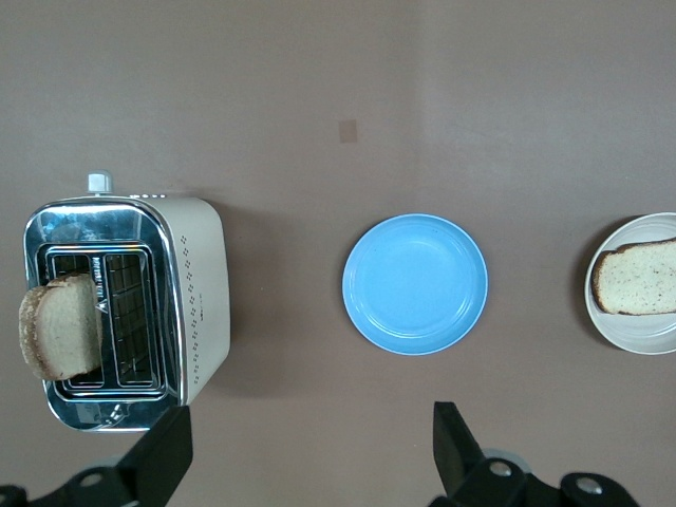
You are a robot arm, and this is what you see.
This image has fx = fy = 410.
Any idea how far the surface at (x=216, y=344) is from the surface at (x=50, y=102)? No need to be exact.
=> 40 cm
Which has the larger distance to the camera, the surface at (x=81, y=447) or the surface at (x=216, y=344)?
=> The surface at (x=81, y=447)
Find the depth of the surface at (x=168, y=360). No need to be exact.
=> 42 cm
